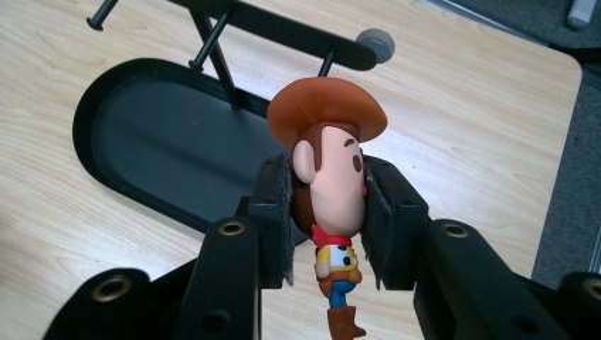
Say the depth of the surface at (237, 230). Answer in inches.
Its depth is about 2.9 inches.
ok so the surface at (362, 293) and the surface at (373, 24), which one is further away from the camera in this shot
The surface at (373, 24).
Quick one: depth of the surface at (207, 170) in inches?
Depth: 13.6 inches.
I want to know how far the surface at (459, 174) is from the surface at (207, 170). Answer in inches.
Roughly 11.3 inches in a straight line.
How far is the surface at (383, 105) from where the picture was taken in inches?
It's roughly 14.4 inches from the lens.
